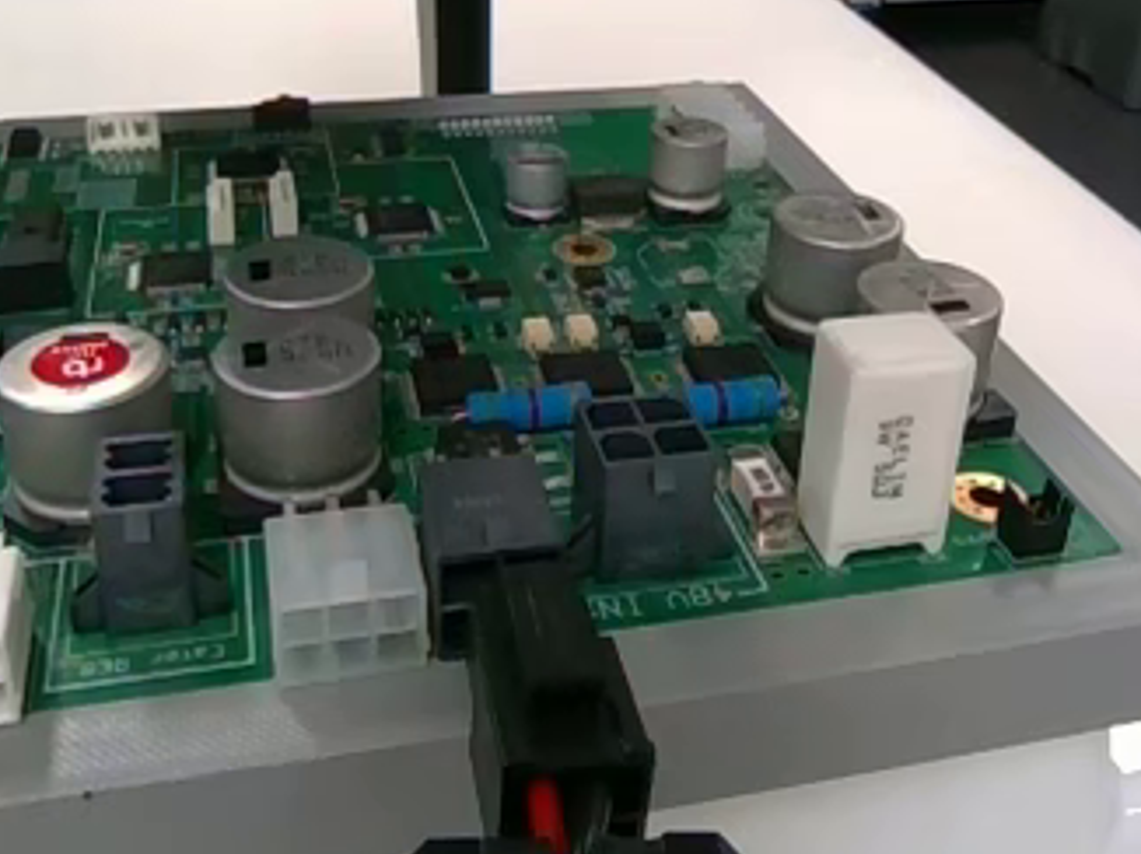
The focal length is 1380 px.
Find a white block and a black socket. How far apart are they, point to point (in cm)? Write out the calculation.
White block: pixel (890, 421), depth ≈ 13.9 cm
Black socket: pixel (498, 502), depth ≈ 13.5 cm
Gap across the image ≈ 4.0 cm
Depth gap = 13.9 - 13.5 = 0.4 cm
Distance = √(gap across the image² + depth gap²) = √(4.0² + 0.4²) = 4.0 cm
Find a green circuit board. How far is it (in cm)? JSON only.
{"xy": [586, 299], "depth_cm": 19.7}
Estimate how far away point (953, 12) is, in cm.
305.5
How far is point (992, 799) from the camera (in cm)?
15.4
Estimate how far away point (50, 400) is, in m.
0.144
